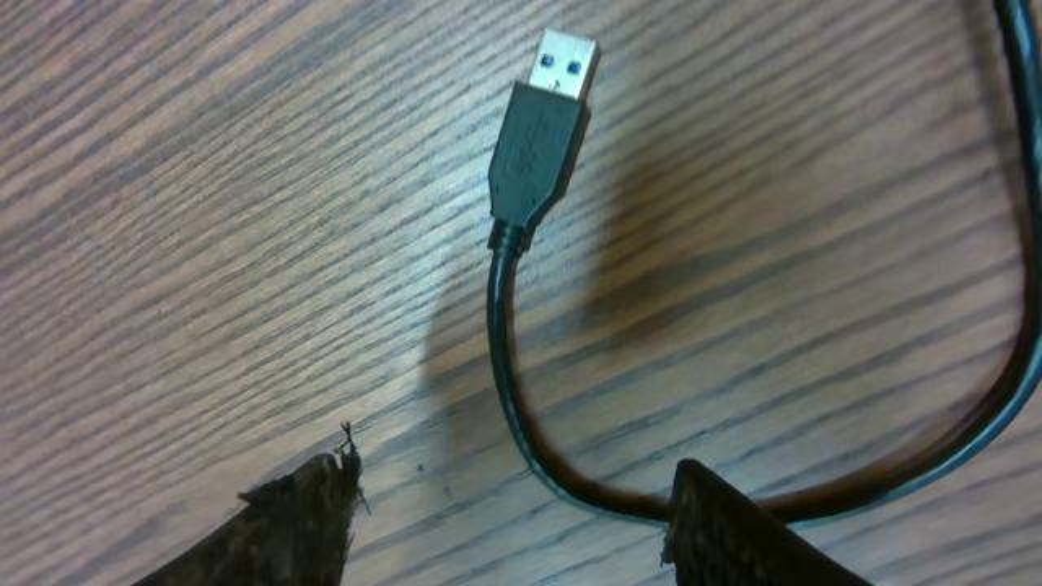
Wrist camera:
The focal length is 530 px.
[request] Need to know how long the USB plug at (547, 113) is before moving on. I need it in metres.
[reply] 0.047
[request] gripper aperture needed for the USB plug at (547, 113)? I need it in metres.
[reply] 0.017
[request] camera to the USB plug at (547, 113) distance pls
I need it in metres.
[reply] 0.111
